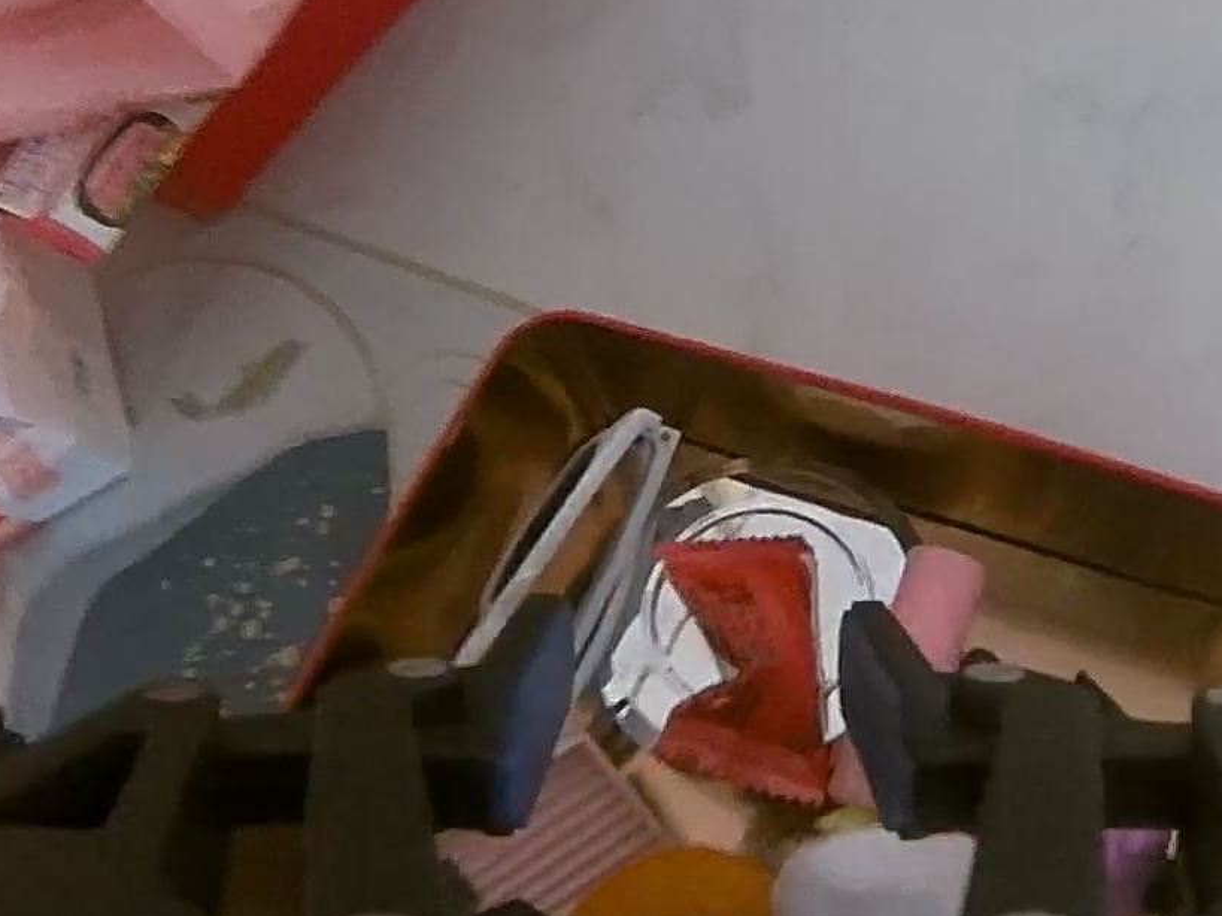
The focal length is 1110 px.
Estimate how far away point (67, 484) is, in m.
0.314
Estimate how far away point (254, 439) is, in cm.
33.3
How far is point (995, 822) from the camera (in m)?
0.071
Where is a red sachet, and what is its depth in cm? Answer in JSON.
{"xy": [752, 731], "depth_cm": 20.2}
